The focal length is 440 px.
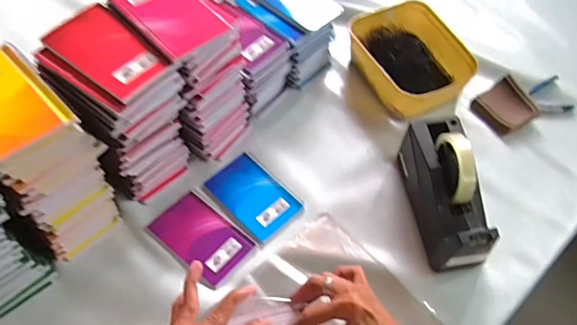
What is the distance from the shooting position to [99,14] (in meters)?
0.549

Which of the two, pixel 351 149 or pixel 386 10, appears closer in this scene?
pixel 351 149

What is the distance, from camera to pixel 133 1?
1.815ft

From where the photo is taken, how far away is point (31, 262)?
0.563 meters

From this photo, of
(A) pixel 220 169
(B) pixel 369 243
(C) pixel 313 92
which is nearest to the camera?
(B) pixel 369 243

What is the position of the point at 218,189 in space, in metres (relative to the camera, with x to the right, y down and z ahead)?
(-0.100, 0.041, 0.659)

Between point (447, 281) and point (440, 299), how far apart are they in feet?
0.094

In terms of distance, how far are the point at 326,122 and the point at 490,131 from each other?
278mm

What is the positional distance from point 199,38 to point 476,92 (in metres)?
0.488

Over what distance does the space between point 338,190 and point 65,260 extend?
1.258ft

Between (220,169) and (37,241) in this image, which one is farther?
(220,169)

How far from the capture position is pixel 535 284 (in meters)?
0.570

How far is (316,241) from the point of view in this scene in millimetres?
615

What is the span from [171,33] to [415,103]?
376 millimetres

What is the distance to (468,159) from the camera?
54.2 centimetres

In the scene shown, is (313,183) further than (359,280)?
Yes

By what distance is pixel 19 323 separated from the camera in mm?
559

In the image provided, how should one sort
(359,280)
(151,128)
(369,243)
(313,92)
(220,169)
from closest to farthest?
(359,280)
(151,128)
(369,243)
(220,169)
(313,92)

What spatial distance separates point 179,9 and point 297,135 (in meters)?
0.253

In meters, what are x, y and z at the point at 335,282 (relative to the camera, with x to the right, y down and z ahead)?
(0.047, 0.117, 0.414)

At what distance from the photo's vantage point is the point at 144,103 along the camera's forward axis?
0.506m

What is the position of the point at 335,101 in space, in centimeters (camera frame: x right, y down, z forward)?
(8.4, -10.1, 75.6)

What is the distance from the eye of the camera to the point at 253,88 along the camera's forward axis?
66.6 cm
